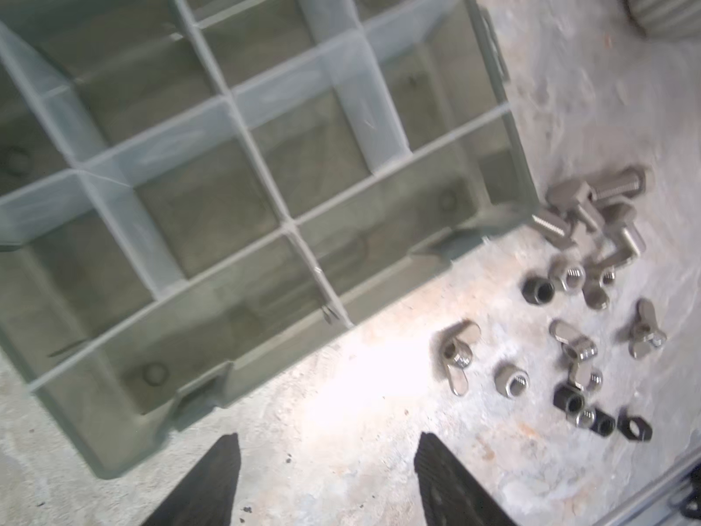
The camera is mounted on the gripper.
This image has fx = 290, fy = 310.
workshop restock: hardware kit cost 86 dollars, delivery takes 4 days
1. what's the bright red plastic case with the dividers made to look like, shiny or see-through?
the case is actually grey-green rather than red, and it looks see-through.
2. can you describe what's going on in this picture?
a translucent grey-green plastic case with dividers sits on a worn, pale grey surface. to its right there's a scatter of metal hardware, including bolts, wing nuts and some dark nuts. two dark gripper fingers poke in from the bottom edge.
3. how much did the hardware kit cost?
86 dollars
4. What depth does the camera see point x=417, y=249 at, in cm? Just the number.
23.6
5. Say the depth of the grey-green organizer case at x=195, y=191. In cm, please. Just the number.
18.7
6. Can you tell if the point at x=673, y=18 is more than 14cm away from the camera?
yes
7. What's the camera depth reading for point x=154, y=497, in cm? Just the number.
19.0
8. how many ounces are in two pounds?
there are 32 ounces in two pounds.
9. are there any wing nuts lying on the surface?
yes, there are
